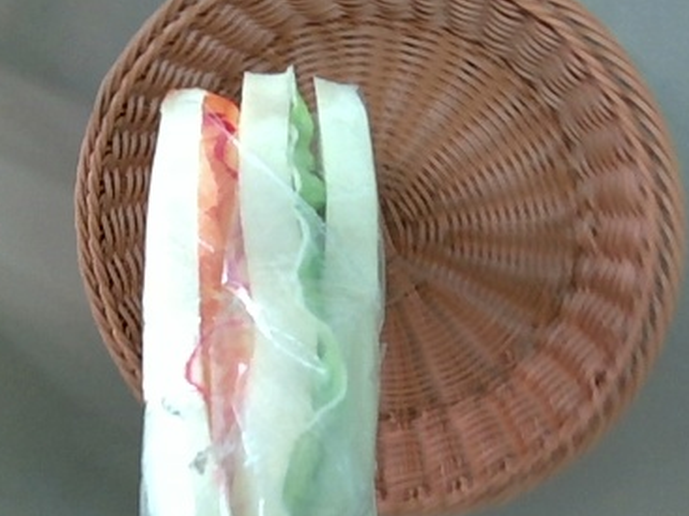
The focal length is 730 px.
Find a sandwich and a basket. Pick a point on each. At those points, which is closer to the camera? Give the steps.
Sandwich: pixel (260, 374), depth ≈ 12.6 cm
Basket: pixel (505, 203), depth ≈ 37.5 cm
Depths: 12.6 < 37.5
Closer: sandwich
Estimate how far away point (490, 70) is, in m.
0.365
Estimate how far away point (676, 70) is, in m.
0.362
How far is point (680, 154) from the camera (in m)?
0.370
